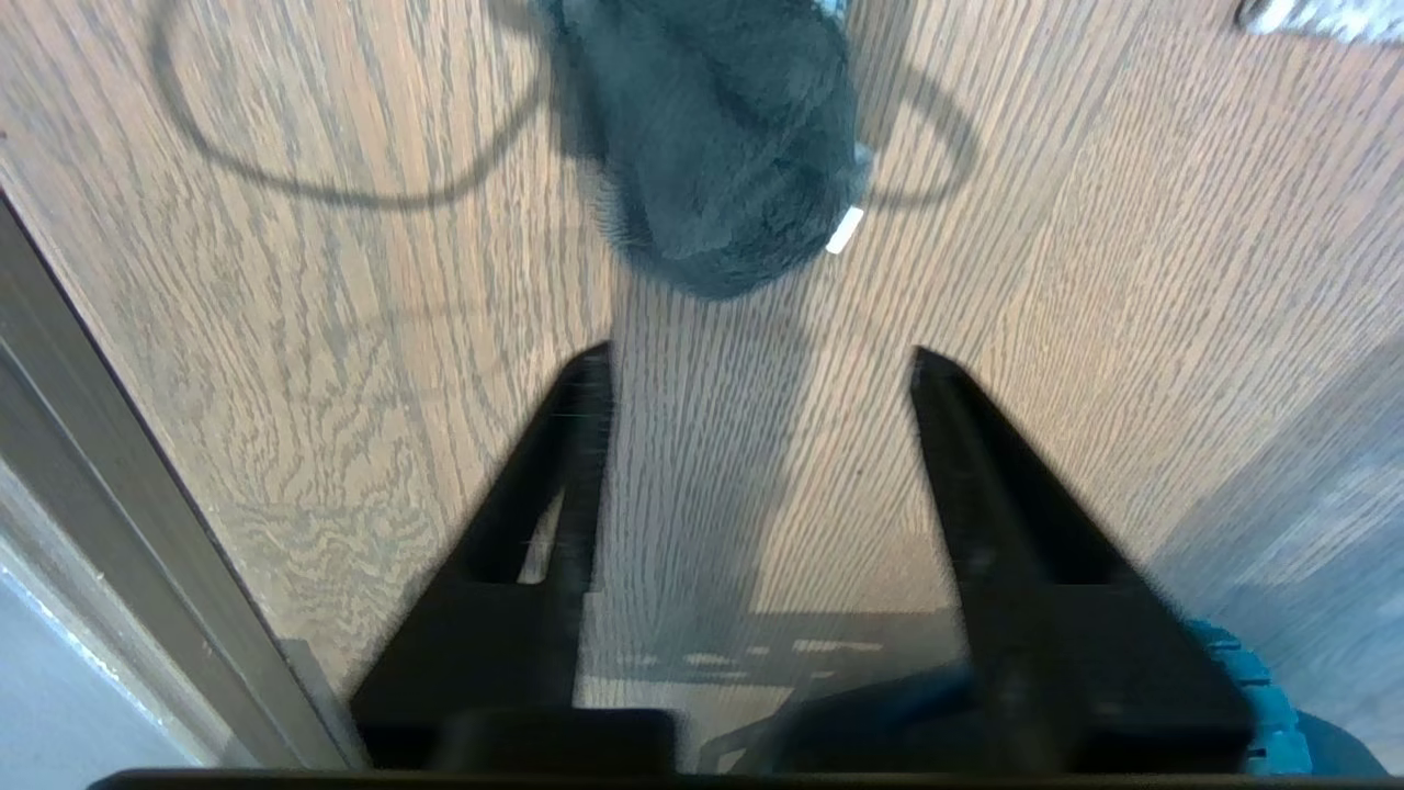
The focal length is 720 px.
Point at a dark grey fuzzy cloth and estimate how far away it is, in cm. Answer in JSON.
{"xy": [704, 105], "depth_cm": 19.0}
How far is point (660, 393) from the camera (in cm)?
32.7
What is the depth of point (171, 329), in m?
0.286
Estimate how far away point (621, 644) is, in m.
0.491
